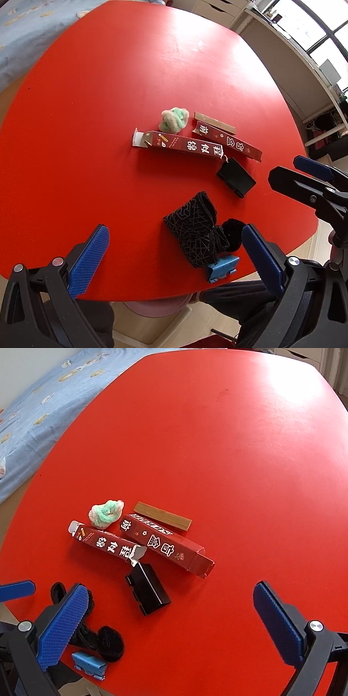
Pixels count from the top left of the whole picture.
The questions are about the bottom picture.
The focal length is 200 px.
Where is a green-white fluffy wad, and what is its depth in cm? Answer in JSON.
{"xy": [105, 513], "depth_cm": 19.3}
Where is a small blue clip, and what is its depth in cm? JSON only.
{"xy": [90, 667], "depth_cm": 13.5}
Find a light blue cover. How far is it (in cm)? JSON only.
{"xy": [40, 404], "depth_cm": 68.9}
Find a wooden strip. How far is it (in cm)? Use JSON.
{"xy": [163, 515], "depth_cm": 18.9}
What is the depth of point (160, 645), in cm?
14.5
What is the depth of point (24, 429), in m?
0.567
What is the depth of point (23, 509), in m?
0.256
